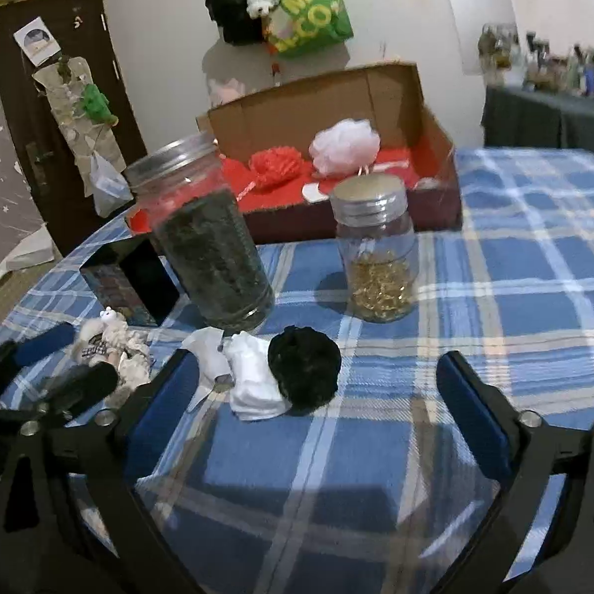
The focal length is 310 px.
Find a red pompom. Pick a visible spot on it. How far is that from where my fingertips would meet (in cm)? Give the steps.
Where the fingertips would meet: pixel (318, 352), depth ~ 12.9 cm
Red pompom: pixel (271, 162), depth ~ 38.5 cm
Ahead = object depth - fingertip depth = 38.5 - 12.9 = 25.6 cm
Right of the fingertips ~ -5.9 cm
Down from the fingertips ~ -17.5 cm
Total distance = sqrt(ahead**2 + right**2 + down**2) = sqrt(25.6**2 + (-5.9)**2 + (-17.5)**2) = 31.6 cm
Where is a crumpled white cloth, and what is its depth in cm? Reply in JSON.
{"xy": [251, 381], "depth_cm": 14.3}
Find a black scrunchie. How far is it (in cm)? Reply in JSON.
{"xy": [306, 368], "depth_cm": 13.4}
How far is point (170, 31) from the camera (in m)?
1.10
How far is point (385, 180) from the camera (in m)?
0.16
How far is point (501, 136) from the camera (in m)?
0.94
